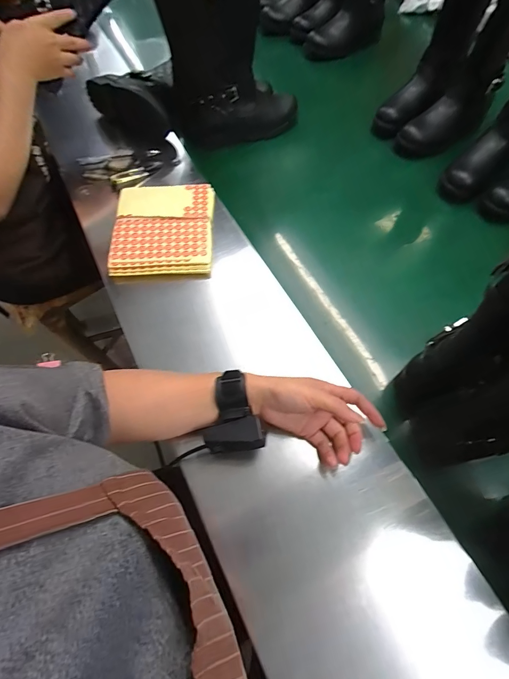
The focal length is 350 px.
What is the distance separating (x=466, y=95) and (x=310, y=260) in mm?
602

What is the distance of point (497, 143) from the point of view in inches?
24.49

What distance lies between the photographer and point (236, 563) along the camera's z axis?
80.8 cm

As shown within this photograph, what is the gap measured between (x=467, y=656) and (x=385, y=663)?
0.14 m

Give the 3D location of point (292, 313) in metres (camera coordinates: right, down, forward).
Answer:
(0.056, -0.039, 0.518)

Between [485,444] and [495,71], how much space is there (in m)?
0.70

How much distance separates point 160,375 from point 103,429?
8.8 cm

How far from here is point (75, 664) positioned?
0.547 feet

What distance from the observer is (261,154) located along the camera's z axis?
2.582 ft

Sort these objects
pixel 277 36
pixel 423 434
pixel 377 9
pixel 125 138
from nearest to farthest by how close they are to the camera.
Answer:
1. pixel 423 434
2. pixel 125 138
3. pixel 377 9
4. pixel 277 36

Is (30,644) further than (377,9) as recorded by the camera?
No

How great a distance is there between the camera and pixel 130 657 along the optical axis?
0.20 metres

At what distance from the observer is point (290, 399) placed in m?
0.40

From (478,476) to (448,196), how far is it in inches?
19.82

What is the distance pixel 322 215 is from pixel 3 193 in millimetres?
783

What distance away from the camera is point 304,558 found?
2.539 ft

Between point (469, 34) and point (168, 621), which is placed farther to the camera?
point (469, 34)

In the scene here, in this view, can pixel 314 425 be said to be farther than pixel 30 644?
Yes

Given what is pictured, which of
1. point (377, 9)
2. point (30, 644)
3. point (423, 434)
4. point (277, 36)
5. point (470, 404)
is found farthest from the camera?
point (277, 36)

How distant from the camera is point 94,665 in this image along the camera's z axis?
0.572 feet

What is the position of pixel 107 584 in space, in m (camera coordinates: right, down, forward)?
(-0.086, 0.143, 0.203)

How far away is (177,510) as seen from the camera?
28.3cm

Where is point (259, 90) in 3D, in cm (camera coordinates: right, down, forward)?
(1.2, -54.9, 76.3)
